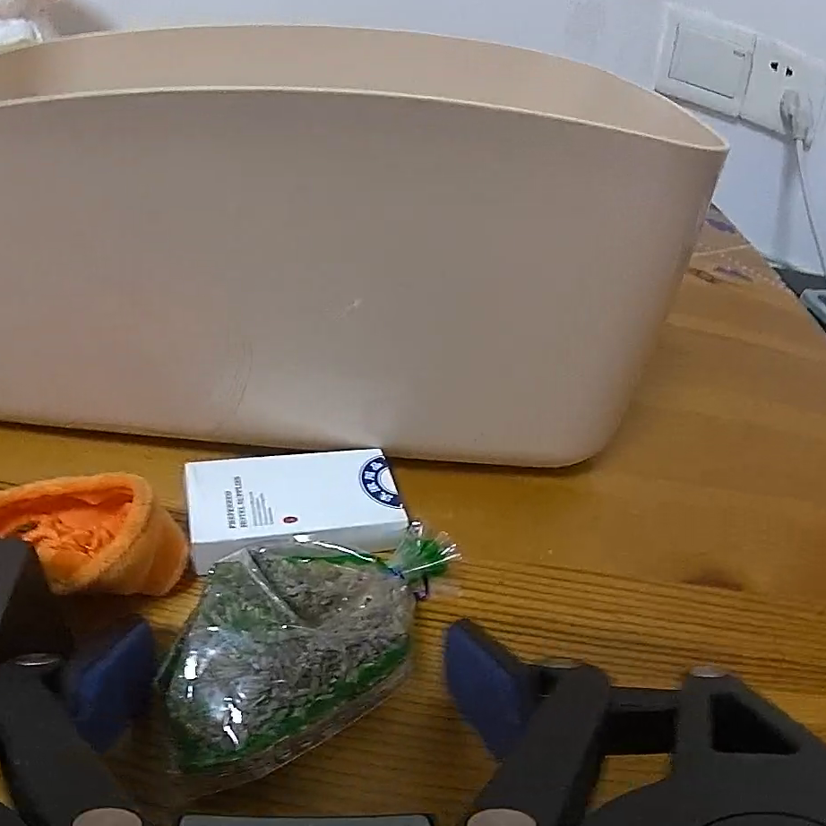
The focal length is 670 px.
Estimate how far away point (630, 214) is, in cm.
13.8
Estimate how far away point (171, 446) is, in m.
0.218
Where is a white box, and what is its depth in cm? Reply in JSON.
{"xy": [335, 496], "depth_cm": 18.4}
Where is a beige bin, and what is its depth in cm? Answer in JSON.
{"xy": [425, 245], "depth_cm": 15.0}
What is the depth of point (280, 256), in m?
0.156
